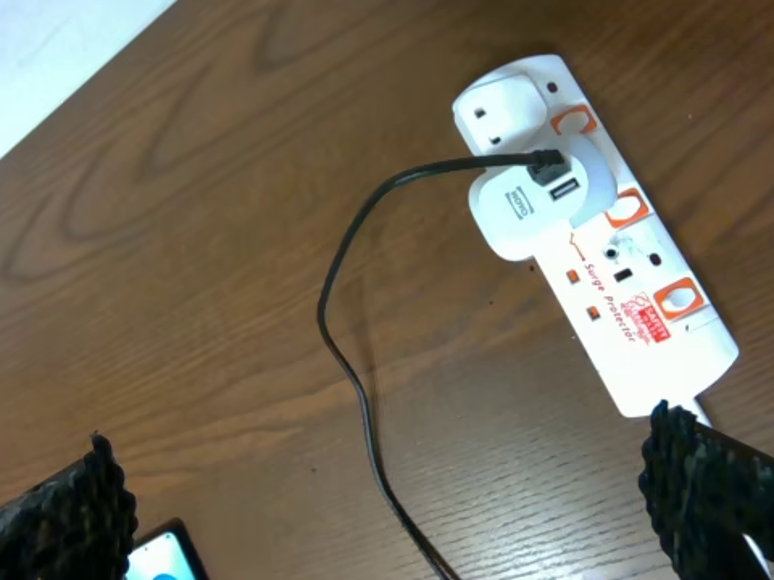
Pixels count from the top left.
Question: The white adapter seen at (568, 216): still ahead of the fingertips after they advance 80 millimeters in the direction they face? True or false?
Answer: true

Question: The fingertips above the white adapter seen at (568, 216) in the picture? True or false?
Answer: false

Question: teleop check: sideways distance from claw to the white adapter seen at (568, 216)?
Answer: right: 98 millimeters

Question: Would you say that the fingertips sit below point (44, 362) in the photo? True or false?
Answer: true

